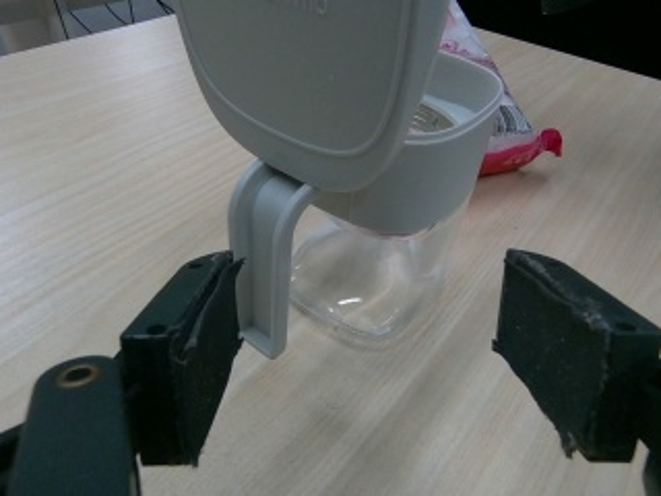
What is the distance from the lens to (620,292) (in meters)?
0.235

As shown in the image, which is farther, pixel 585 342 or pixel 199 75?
pixel 199 75

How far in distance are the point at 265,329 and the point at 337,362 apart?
0.163 feet

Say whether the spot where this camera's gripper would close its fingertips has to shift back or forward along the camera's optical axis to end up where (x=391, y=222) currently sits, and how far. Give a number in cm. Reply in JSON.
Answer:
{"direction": "forward", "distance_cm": 3.5}

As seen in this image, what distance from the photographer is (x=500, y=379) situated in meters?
0.192

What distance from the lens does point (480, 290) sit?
230mm

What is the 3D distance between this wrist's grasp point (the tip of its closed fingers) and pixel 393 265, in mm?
127

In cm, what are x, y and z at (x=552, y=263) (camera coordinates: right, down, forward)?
(4.5, 0.3, 9.1)

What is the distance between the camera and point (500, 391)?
0.617 ft

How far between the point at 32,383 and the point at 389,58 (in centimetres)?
18.3

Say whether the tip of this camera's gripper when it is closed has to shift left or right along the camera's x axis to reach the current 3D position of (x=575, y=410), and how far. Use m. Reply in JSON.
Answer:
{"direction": "right", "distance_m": 0.031}

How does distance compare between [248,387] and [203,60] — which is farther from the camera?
[248,387]

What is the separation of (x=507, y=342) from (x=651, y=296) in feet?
0.625

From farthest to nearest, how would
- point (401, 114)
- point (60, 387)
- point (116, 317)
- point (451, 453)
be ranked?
point (116, 317) → point (451, 453) → point (401, 114) → point (60, 387)

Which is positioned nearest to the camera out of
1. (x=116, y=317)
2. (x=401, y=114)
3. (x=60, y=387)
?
(x=60, y=387)

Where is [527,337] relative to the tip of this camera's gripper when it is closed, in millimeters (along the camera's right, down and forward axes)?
(29, 11, -24)

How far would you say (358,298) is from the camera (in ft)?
0.724

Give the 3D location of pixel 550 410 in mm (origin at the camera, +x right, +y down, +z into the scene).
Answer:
(41, 30, 82)

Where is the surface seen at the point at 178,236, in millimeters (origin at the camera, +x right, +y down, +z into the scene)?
(-83, -6, 245)

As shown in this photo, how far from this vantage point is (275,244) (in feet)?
0.429

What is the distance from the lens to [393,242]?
0.251 meters

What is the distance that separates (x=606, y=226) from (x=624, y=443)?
0.800ft

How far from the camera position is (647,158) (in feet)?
1.116

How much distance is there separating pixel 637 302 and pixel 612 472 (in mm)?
100

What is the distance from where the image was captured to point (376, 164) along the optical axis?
4.28 inches

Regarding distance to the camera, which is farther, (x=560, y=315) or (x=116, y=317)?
(x=116, y=317)

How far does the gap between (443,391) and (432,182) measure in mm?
93
